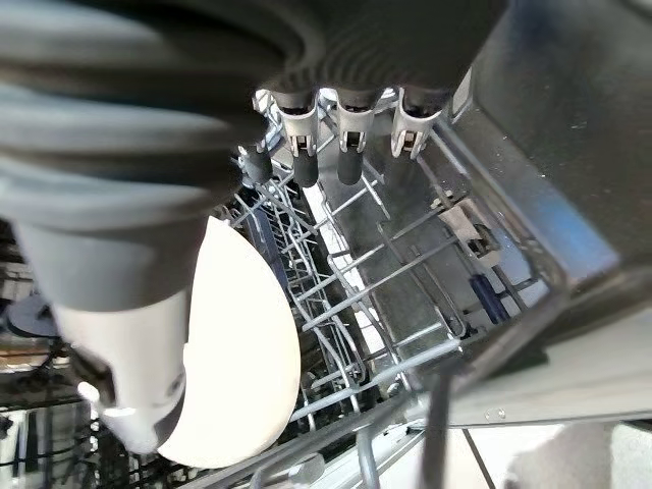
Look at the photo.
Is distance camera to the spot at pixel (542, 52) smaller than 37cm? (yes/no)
yes
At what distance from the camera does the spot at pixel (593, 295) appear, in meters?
Somewhere near 0.145m.
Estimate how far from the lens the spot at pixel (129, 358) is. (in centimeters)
I'd say 7.6cm.
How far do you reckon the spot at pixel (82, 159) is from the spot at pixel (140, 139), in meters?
~0.009m
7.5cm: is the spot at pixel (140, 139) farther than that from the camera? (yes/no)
no
